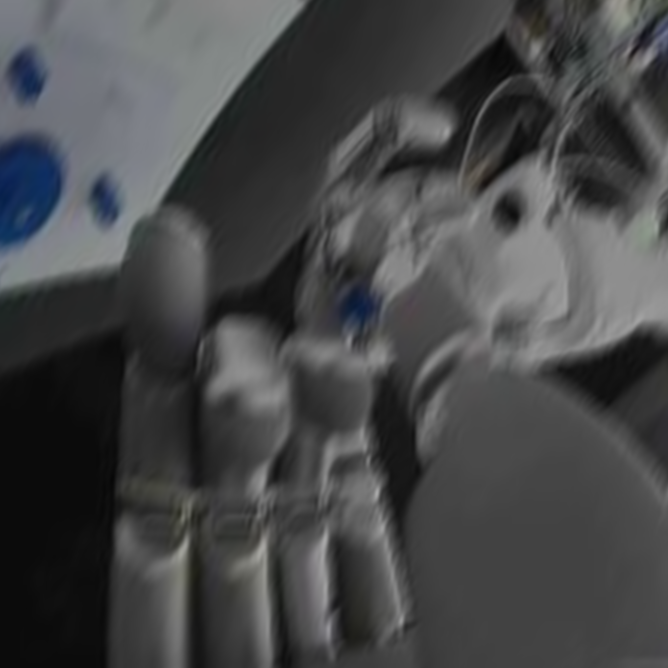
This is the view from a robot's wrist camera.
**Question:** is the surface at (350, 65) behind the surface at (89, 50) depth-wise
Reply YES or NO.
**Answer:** YES.

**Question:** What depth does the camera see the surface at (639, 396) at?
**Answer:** Approximately 2.507 m.

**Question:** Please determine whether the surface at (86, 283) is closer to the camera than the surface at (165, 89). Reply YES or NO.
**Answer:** NO.

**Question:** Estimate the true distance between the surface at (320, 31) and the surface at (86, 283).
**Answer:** Approximately 0.268 m.

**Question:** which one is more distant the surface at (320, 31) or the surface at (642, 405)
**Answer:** The surface at (642, 405).

